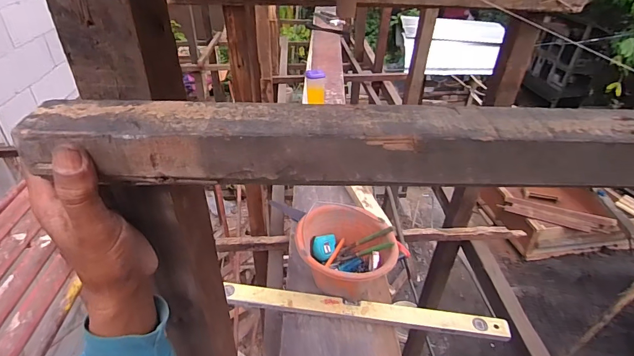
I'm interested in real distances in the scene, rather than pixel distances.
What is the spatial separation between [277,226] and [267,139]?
1127mm

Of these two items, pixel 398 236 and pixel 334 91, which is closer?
pixel 398 236

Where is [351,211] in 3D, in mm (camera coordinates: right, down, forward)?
(95, 94, 1040)

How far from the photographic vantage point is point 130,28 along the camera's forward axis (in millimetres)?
238

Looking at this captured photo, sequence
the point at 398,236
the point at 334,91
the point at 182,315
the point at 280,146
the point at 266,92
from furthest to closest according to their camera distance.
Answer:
the point at 334,91 > the point at 266,92 > the point at 398,236 > the point at 182,315 > the point at 280,146

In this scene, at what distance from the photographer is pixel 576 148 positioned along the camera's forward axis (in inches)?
9.43

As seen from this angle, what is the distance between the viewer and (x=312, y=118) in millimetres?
247

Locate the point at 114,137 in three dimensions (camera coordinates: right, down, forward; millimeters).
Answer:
(-121, -24, 226)

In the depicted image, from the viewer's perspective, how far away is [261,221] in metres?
1.216

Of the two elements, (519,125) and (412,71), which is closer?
(519,125)

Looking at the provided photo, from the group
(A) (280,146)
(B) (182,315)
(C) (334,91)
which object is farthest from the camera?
(C) (334,91)

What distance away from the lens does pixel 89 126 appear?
9.08 inches

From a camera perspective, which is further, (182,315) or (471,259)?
(471,259)

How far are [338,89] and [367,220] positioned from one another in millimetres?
1254

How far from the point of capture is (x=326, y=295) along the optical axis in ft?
3.301

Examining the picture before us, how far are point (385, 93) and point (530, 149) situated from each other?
2159 mm

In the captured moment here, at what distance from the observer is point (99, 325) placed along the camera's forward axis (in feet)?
0.936

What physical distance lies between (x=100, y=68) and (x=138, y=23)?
4.1 centimetres

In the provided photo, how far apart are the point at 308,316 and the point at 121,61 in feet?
2.740

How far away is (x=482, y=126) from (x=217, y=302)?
35.8cm

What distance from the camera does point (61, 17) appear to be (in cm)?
23.3

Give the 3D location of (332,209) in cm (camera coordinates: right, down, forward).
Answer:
(4.3, 8.9, 105.9)

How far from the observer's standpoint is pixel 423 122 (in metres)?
0.248
